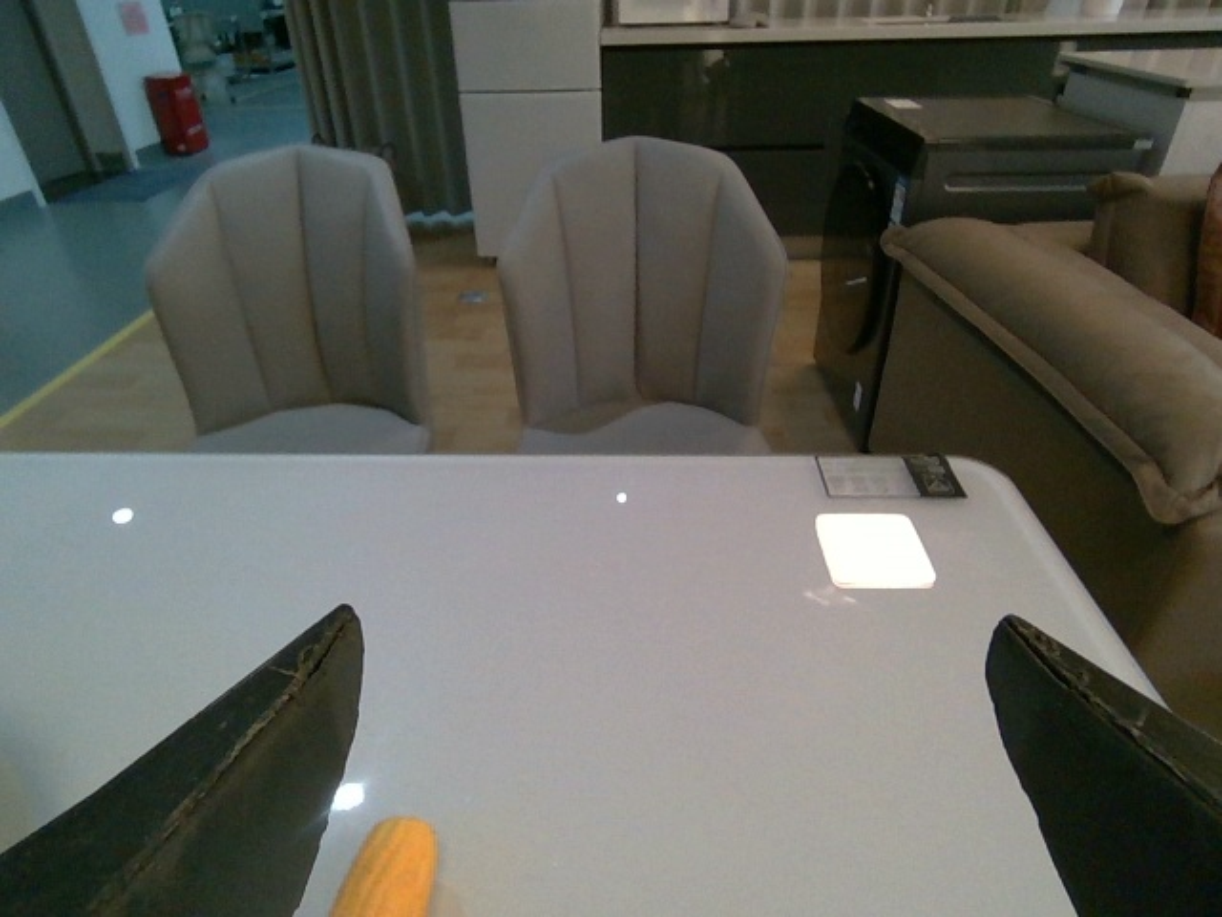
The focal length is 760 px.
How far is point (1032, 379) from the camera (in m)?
1.17
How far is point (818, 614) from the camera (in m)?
0.62
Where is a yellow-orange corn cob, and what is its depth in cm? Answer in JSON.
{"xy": [382, 870], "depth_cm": 38.2}
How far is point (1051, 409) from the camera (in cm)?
112.6
